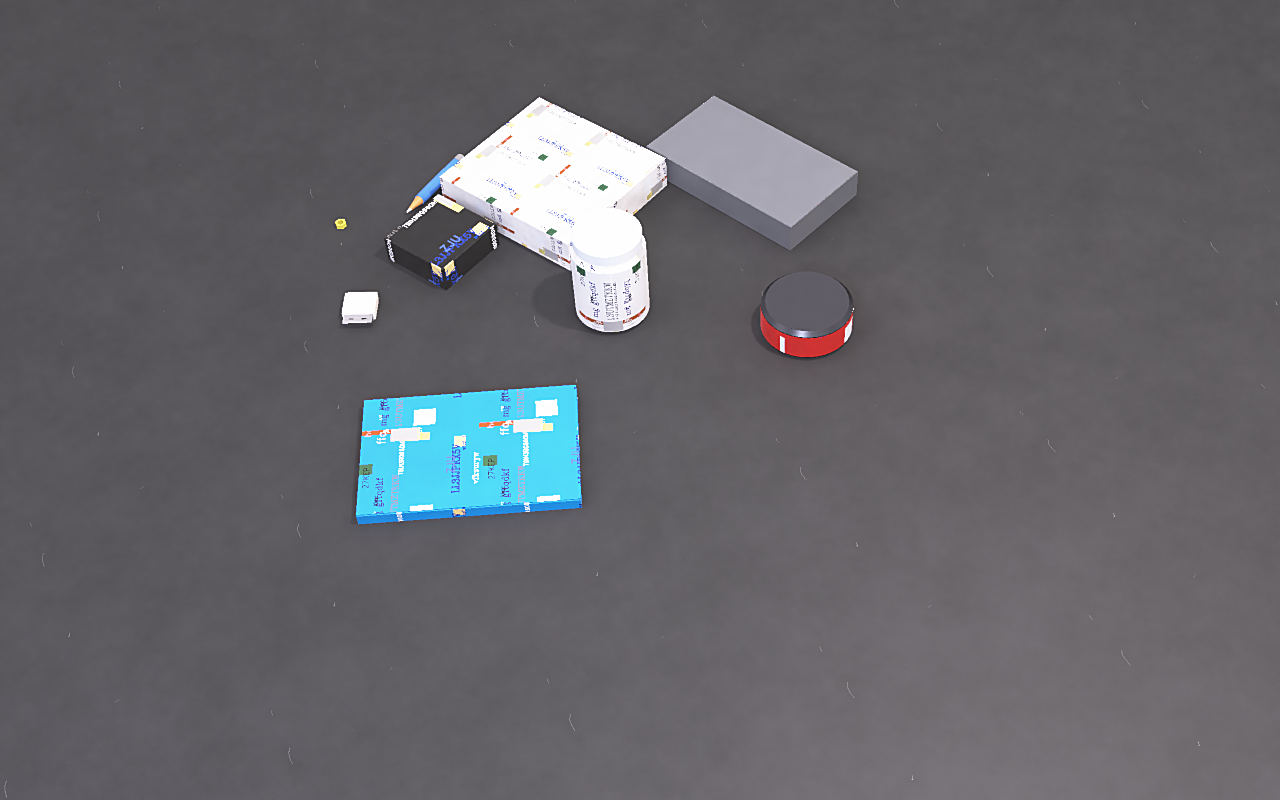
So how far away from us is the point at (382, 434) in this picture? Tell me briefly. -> Maybe 4.9 feet.
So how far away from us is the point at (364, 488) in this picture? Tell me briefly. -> Maybe 4.7 feet.
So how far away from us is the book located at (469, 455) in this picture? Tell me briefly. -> Maybe 4.8 feet.
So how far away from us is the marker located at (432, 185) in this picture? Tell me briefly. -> Maybe 5.6 feet.
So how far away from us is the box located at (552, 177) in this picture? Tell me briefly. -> Maybe 5.5 feet.
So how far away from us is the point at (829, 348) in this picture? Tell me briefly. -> Maybe 5.0 feet.
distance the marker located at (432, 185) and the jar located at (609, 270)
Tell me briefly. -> roughly 0.9 feet
